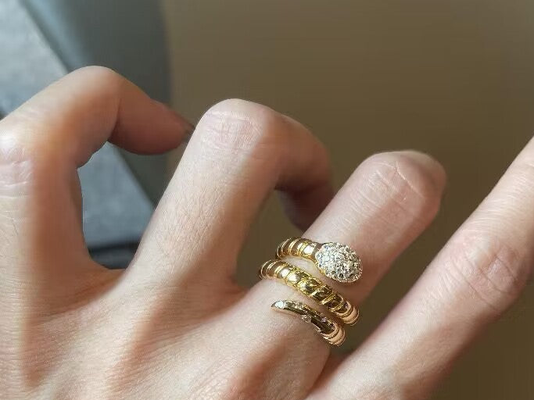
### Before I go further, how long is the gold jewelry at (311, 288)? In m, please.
About 0.021 metres

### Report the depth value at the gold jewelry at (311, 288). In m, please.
About 0.180 metres

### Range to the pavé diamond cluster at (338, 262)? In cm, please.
About 17.9 centimetres

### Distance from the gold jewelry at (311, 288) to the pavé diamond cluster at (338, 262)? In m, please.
About 0.007 metres

